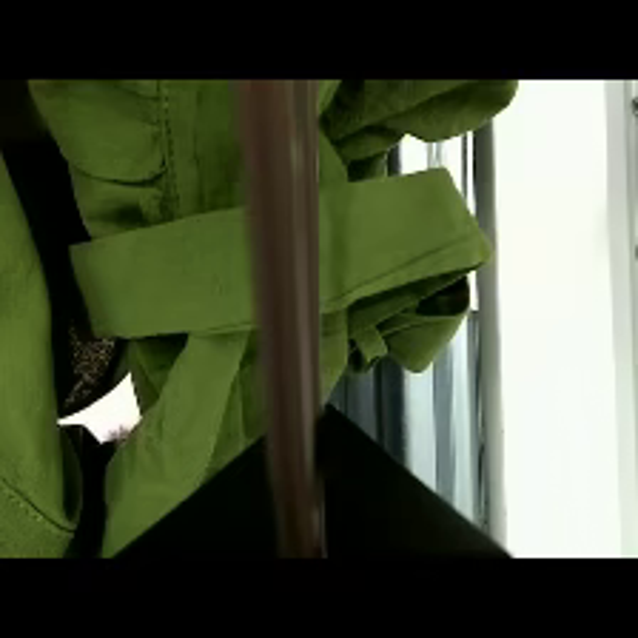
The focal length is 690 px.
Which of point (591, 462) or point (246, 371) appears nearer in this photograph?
point (246, 371)

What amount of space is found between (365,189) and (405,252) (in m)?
0.02

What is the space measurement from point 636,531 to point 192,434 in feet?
0.80

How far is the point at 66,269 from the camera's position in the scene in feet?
0.69

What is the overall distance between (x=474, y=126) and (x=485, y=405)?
0.15 meters

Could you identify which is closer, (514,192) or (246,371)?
(246,371)

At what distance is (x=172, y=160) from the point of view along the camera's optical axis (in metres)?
0.18

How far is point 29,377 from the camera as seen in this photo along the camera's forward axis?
18.9 cm

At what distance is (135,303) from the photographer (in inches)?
7.40

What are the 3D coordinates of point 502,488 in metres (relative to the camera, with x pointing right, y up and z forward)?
(0.094, -0.073, 0.313)

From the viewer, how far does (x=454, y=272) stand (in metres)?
0.20

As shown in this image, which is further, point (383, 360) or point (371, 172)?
point (383, 360)

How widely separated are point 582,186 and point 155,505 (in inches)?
9.67

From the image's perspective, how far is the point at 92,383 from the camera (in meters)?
0.23

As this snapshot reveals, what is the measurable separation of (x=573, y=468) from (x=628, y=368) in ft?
0.18

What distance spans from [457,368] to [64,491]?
0.21 meters

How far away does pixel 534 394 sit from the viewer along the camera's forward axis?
0.32 m

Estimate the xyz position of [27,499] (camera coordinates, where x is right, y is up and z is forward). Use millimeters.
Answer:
(-48, -30, 122)

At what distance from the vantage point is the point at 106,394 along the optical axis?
0.789 ft

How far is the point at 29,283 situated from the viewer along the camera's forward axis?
0.19 m

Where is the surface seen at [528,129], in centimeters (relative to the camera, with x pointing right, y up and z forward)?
(10.6, 9.2, 31.4)
